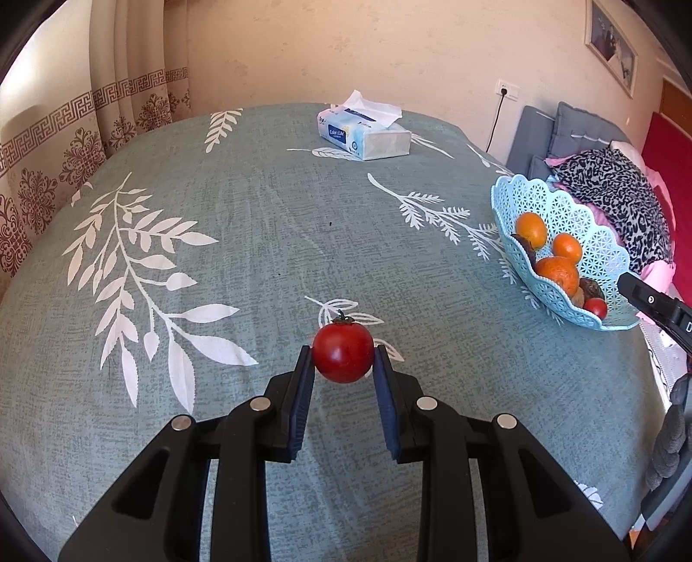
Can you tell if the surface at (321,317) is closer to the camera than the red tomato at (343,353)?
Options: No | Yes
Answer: No
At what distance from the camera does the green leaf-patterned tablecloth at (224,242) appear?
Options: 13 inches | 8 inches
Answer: 8 inches
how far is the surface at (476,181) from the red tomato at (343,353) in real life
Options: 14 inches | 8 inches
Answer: 14 inches
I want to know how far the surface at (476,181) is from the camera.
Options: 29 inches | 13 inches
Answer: 13 inches
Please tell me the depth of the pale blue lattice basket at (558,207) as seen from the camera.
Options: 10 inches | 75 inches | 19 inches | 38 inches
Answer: 10 inches
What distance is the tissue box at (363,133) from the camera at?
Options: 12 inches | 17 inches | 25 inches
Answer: 12 inches
